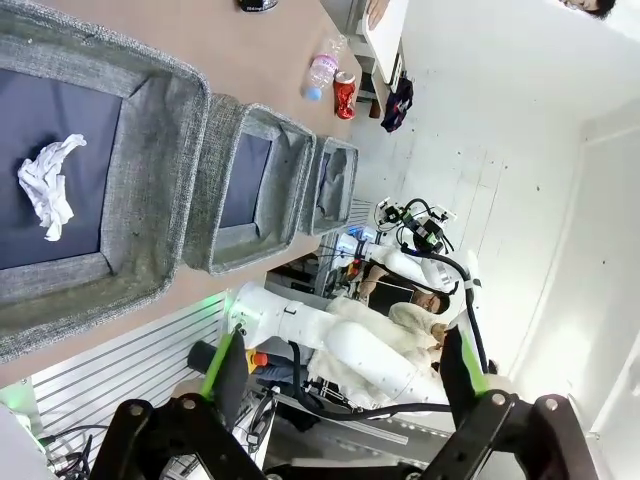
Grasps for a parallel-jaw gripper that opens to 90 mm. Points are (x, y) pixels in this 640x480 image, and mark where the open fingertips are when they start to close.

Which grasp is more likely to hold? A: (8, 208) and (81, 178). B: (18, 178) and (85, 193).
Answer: A

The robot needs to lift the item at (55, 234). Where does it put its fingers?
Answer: [[6, 218], [82, 168]]

